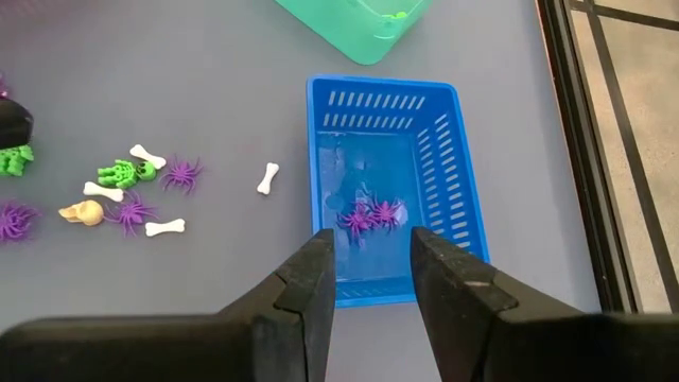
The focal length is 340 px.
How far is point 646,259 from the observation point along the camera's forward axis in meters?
1.33

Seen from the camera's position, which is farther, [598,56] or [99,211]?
[598,56]

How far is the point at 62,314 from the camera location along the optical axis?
212mm

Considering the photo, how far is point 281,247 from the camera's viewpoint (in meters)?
0.25

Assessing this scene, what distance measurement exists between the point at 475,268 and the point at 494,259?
0.23m

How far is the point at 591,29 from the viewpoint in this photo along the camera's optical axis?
67.19 inches

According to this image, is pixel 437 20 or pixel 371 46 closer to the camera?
pixel 371 46

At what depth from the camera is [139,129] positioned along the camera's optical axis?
0.26 m

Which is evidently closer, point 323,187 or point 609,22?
point 323,187

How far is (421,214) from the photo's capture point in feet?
0.92

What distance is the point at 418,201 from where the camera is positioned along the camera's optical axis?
0.931 ft

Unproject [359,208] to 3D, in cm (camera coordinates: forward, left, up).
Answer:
(27.0, -1.6, -1.5)

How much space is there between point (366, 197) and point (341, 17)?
0.15 meters

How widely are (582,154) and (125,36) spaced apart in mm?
418

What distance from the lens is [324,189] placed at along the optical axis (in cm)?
27.1

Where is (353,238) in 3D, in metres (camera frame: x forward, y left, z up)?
(0.263, -0.012, -0.037)

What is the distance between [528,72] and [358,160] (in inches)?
8.68

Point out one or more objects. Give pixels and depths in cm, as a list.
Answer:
- blue tray (387, 191): 28.1 cm
- green skeleton (125, 170): 23.8 cm
